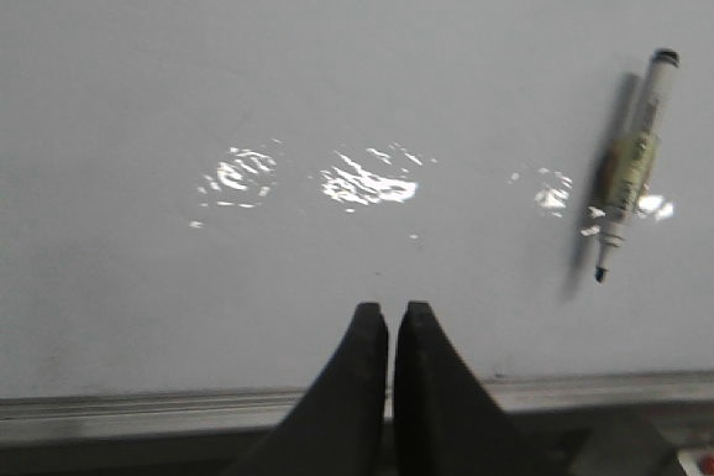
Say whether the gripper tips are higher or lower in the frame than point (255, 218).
lower
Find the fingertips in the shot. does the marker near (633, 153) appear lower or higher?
higher
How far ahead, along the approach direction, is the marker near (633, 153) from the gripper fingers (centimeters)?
21 centimeters
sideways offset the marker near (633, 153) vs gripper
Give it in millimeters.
130 millimeters to the right
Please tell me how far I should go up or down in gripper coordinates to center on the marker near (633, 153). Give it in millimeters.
33 millimeters down
